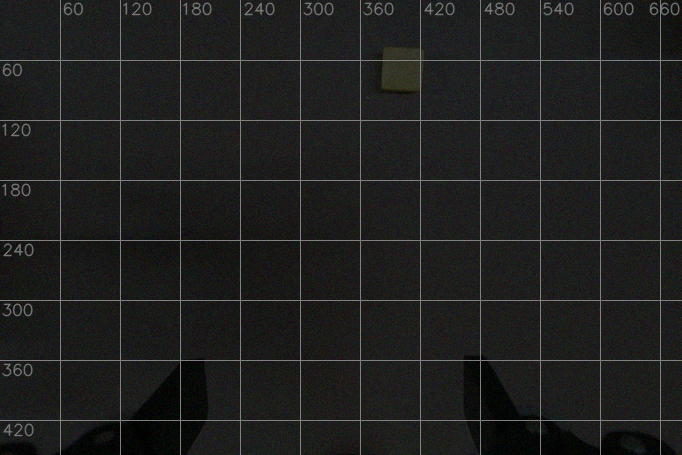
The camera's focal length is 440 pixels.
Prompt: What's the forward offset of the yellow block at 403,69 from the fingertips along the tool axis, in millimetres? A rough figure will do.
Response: 389 millimetres in the pointing direction.

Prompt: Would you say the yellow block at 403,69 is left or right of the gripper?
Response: Right, that's it.

